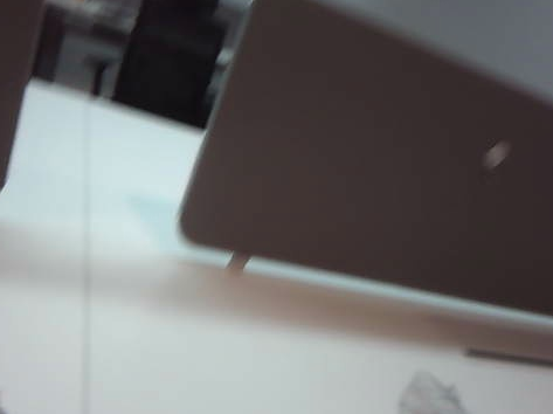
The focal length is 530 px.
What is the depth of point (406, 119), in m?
0.697
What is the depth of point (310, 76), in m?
0.631
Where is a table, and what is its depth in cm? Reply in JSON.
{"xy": [229, 374], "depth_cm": 51.9}
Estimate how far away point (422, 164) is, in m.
0.737
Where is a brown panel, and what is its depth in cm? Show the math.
Location: (382, 198)
Edges: (399, 284), (453, 60)
Span in the image = √((453 - 399)² + (284 - 60)²) = 230 px
True span ≈ 33.6 cm
Distance = focal length · true span / span in the image = 530 · 33.6 / 230 = 77.4 cm
